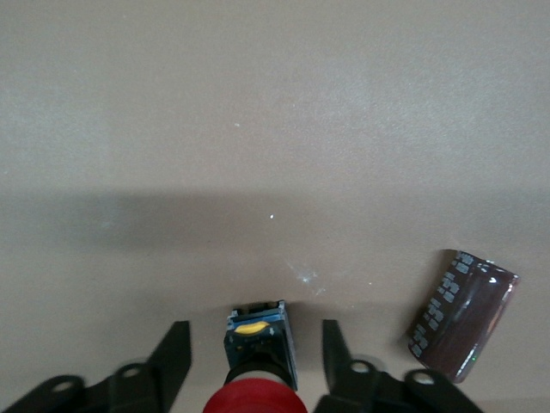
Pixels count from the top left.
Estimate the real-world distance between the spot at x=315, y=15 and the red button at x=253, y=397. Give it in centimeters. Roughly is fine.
17cm.
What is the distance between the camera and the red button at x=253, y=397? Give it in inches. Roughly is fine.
4in.
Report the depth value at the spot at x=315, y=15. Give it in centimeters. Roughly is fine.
16cm.
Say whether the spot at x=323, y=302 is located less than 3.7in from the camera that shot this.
No.
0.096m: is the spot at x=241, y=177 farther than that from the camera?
Yes.
